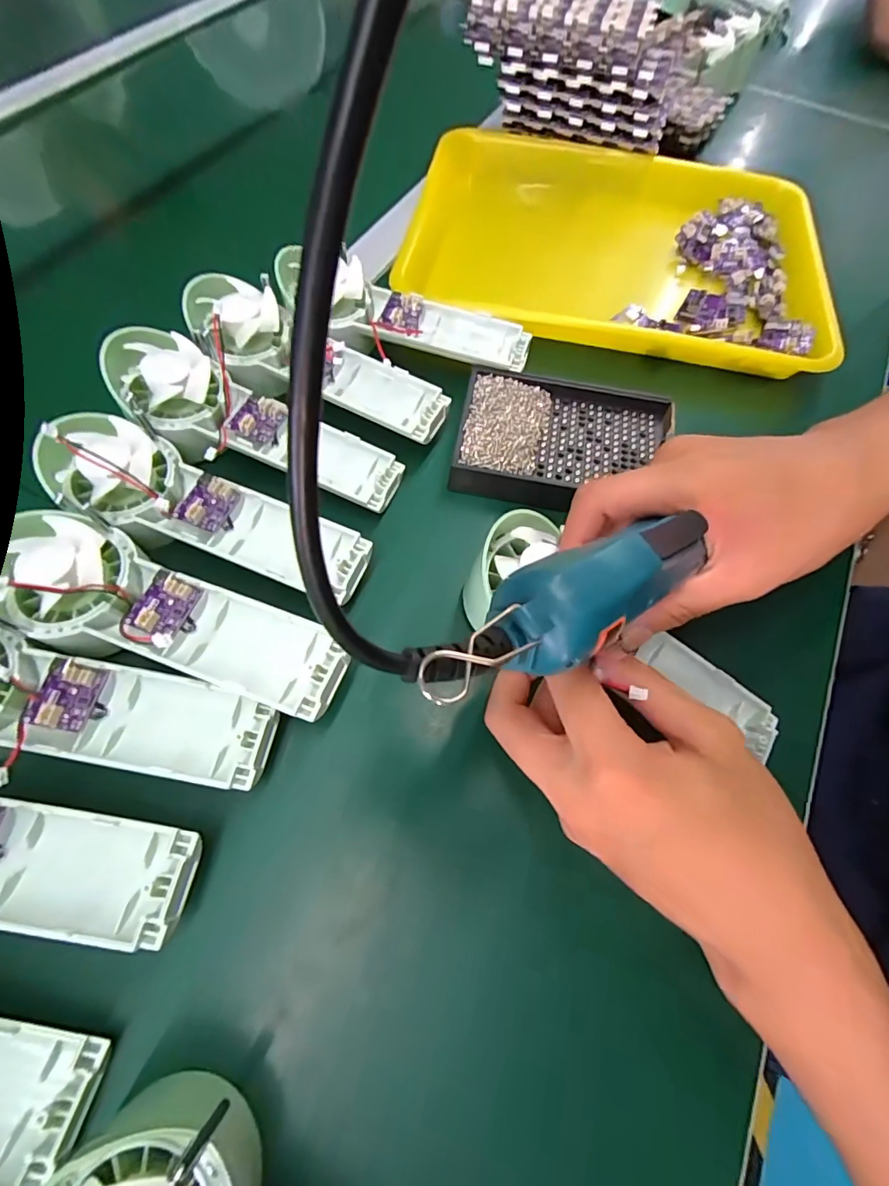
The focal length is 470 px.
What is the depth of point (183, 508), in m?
0.231
